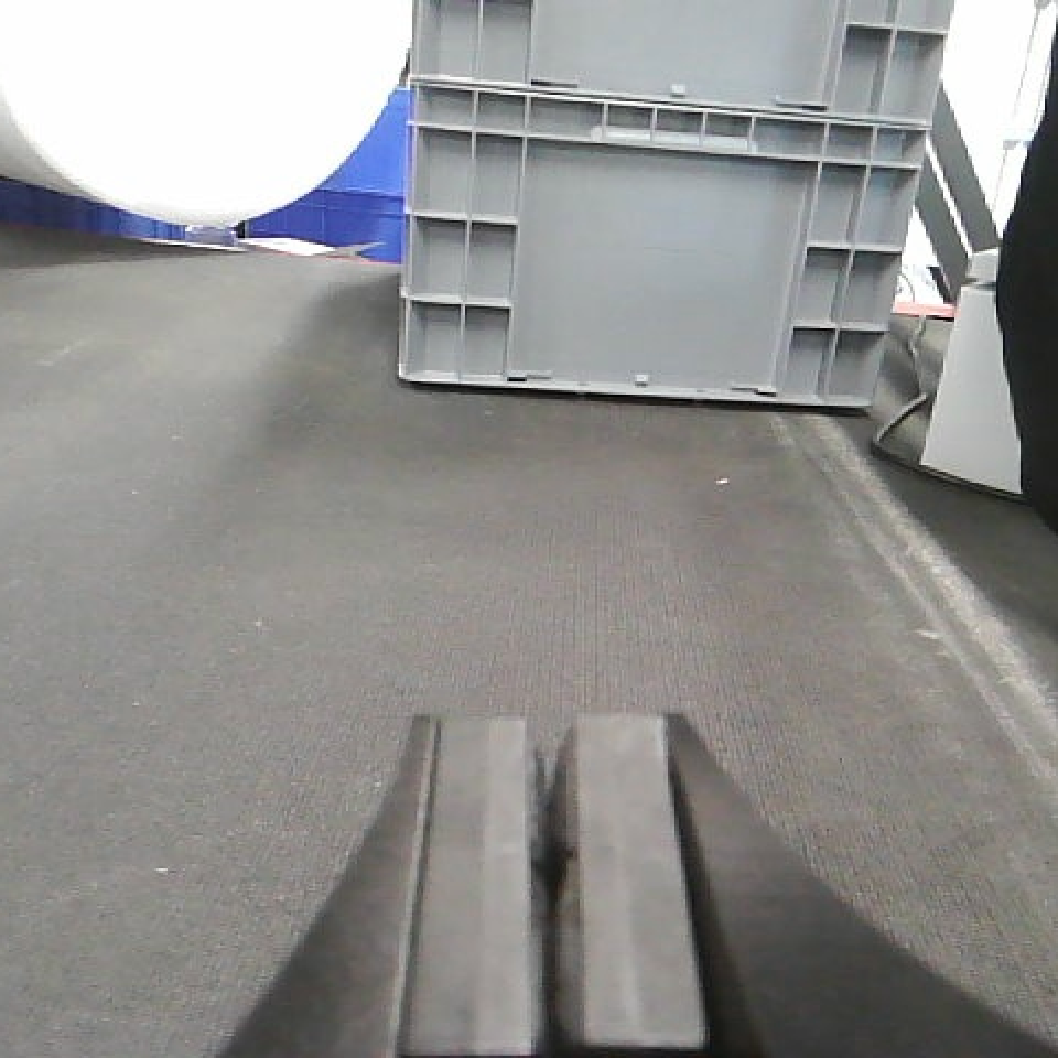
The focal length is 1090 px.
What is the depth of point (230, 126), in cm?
137.0
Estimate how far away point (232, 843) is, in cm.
35.6
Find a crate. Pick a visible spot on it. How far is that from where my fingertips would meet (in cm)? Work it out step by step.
Where the fingertips would meet: pixel (536, 763), depth ≈ 12.0 cm
Crate: pixel (609, 247), depth ≈ 89.2 cm
Ahead = object depth − fingertip depth = 89.2 − 12.0 = 77.2 cm
Right of the fingertips ≈ 6.0 cm
Down from the fingertips ≈ -22.8 cm
Total distance = √(ahead² + right² + down²) = √(77.2² + 6.0² + (-22.8)²) = 80.7 cm
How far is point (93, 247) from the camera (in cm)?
141.5
